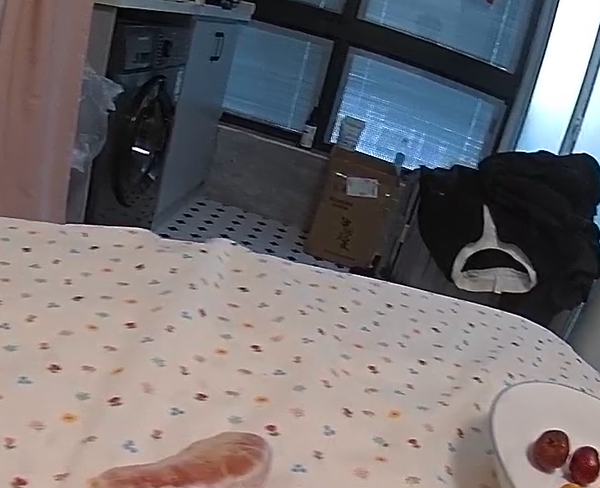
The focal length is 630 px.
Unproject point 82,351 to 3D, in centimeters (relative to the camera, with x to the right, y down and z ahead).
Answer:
(-12.6, 6.1, 34.3)

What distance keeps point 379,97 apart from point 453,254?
1.71m

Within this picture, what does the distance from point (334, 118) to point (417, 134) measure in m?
0.39

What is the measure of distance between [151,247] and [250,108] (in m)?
2.51

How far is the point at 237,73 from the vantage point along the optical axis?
9.385 ft

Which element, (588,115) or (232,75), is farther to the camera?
(232,75)

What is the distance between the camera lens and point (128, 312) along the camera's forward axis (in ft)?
1.30

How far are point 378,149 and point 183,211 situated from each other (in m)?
0.95

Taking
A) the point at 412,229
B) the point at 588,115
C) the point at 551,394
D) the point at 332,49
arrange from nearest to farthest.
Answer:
the point at 551,394 < the point at 412,229 < the point at 588,115 < the point at 332,49

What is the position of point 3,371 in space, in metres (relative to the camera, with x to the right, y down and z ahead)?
(-0.157, 0.065, 0.301)

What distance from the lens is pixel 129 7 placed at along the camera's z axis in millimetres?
1510

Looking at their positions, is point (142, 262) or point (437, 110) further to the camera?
point (437, 110)

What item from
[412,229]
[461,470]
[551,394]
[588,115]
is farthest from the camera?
[588,115]

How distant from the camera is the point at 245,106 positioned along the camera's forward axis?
291.3 centimetres

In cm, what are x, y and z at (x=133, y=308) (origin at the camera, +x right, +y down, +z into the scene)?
(-11.0, 4.2, 40.5)

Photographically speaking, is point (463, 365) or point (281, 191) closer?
point (463, 365)

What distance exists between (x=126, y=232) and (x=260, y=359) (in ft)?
0.61

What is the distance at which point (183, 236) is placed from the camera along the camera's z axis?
2.41 metres

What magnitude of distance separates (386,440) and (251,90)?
2684mm

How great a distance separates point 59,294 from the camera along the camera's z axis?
0.39 metres

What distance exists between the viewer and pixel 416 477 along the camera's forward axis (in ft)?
1.06

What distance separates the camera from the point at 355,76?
2.82m

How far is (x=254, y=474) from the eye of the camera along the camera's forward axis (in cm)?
26.8
